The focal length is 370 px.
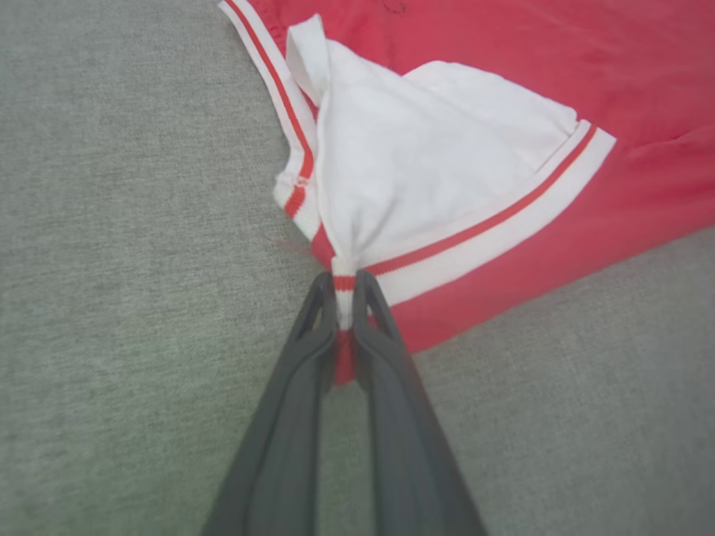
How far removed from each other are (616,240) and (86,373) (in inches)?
8.45

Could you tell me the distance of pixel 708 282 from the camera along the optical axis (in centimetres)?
17.0

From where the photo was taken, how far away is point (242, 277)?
0.133 metres

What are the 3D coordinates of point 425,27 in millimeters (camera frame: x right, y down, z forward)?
(39, -138, 201)

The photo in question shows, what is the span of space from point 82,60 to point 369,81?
5.37 inches

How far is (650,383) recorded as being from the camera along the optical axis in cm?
14.8

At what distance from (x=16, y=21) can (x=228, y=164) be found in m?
0.145

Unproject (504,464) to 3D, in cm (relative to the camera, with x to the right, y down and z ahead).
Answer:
(5.2, 6.9, 12.9)

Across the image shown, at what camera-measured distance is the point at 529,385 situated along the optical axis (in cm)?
13.9

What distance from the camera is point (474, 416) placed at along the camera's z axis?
0.433 ft

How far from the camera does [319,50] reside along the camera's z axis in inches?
5.57

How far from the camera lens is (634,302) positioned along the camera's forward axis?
159mm

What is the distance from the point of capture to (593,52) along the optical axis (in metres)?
0.215

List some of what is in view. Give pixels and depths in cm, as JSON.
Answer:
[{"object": "garment", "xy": [443, 171], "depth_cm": 14.5}]

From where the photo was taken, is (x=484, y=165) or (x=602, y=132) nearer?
(x=484, y=165)

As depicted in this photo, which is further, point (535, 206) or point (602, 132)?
point (602, 132)

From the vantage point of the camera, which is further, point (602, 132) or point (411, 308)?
point (602, 132)
